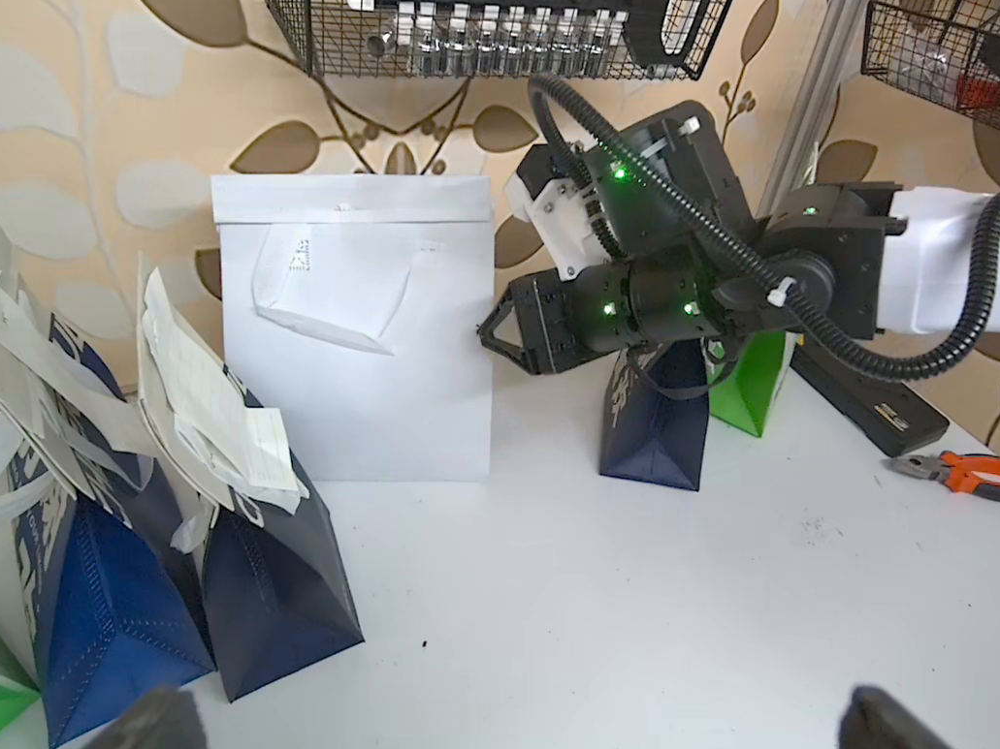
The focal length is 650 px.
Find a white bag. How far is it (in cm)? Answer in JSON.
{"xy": [357, 260], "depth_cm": 55.3}
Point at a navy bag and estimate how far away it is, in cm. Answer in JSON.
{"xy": [654, 433], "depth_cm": 61.2}
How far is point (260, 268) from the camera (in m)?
0.534
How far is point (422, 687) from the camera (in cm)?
47.1
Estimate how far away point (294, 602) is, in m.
0.418
